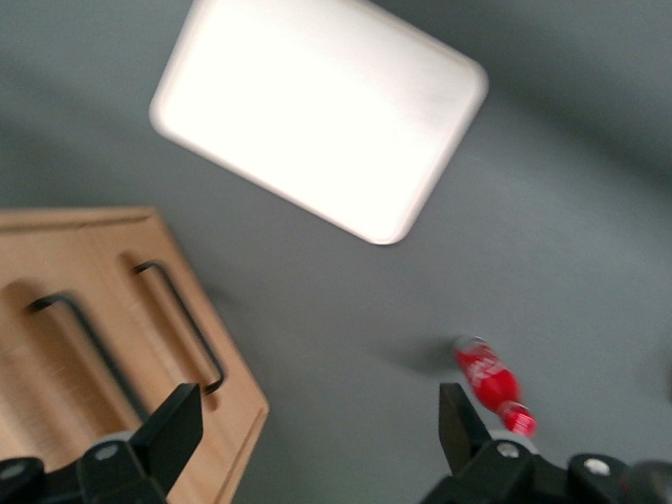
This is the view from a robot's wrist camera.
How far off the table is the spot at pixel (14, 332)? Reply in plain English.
It's 30cm up.

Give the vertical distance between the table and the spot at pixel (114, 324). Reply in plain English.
It's 20cm up.

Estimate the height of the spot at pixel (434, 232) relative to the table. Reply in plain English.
Its height is 0cm.

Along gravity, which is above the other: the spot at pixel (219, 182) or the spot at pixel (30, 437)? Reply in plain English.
It's the spot at pixel (30, 437).

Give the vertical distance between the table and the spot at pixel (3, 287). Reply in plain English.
It's 28cm up.

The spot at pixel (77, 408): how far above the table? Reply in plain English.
Its height is 29cm.

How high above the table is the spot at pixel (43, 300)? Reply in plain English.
Its height is 26cm.

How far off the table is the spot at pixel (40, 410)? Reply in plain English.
It's 32cm up.

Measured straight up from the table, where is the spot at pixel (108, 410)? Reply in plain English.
It's 27cm up.

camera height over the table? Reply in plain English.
The camera is at 57cm.

